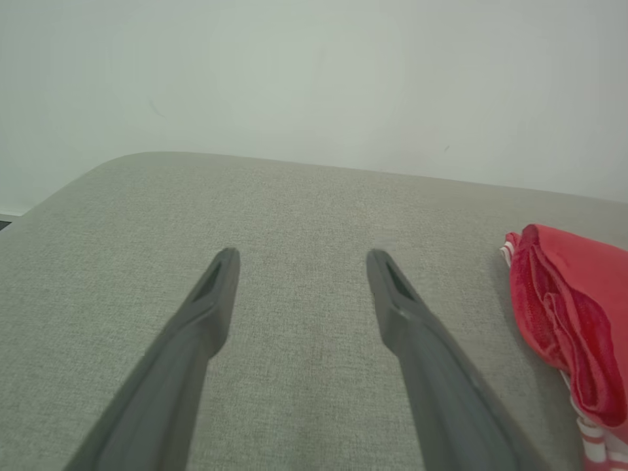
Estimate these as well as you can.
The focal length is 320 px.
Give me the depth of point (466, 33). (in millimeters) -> Point (466, 33) sits about 559mm away.
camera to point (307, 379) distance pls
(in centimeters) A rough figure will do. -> I'd say 19cm.
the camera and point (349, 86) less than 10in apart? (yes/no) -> no
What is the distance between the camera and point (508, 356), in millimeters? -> Its depth is about 217mm.
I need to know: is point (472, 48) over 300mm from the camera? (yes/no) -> yes
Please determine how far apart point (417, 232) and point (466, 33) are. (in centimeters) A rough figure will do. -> It's about 44cm.
